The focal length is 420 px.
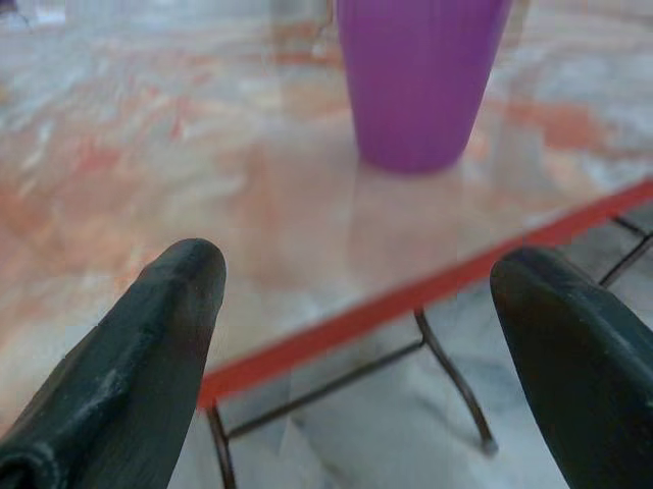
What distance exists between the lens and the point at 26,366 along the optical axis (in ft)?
0.437

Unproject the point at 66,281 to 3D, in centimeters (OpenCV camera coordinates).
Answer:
(-10.2, 1.6, 16.1)

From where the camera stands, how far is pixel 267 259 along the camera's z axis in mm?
160

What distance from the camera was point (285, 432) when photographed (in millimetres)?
819

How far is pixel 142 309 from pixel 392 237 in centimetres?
11.1

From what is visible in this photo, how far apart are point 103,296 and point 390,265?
0.106m

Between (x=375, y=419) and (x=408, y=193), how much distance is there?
74.5 centimetres

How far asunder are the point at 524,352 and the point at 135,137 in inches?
9.77

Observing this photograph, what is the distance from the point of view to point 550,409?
74mm

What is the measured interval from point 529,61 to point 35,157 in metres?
0.337

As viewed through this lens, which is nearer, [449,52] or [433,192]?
[449,52]

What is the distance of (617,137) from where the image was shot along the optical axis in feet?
0.699

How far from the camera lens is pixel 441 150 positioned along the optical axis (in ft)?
0.621

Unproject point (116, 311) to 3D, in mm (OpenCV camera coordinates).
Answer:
(-36, 12, 69)

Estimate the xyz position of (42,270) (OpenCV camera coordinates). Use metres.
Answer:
(-0.117, 0.012, 0.167)

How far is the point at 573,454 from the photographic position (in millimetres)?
68

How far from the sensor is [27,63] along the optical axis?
1.318 ft

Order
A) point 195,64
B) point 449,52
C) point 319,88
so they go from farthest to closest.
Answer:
point 195,64, point 319,88, point 449,52

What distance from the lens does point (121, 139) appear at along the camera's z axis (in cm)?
25.3

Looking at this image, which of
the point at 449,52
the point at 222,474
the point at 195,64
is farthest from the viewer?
the point at 222,474

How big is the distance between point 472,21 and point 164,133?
185 millimetres

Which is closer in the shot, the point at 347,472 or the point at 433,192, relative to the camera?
the point at 433,192
